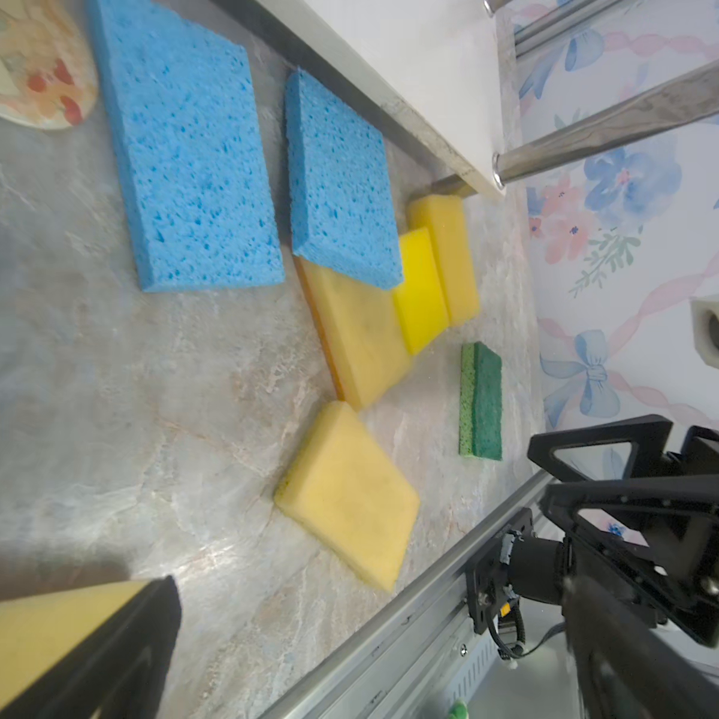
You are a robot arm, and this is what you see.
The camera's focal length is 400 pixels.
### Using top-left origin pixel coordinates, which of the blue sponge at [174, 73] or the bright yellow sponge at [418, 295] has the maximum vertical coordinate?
the bright yellow sponge

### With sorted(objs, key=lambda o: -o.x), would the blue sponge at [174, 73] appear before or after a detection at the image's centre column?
after

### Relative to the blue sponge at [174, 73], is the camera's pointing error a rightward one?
yes

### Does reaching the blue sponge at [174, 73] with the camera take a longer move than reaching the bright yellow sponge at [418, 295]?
no

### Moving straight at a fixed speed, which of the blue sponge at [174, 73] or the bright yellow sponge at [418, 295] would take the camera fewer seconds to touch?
the blue sponge

